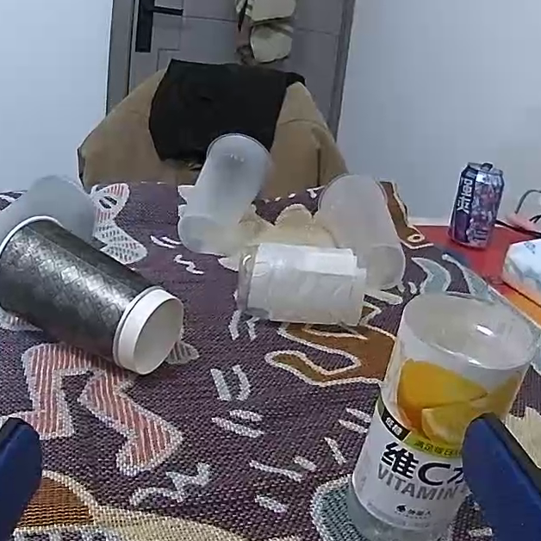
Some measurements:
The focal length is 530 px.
From the camera, how far is the lemon vitamin label, in mm? 206
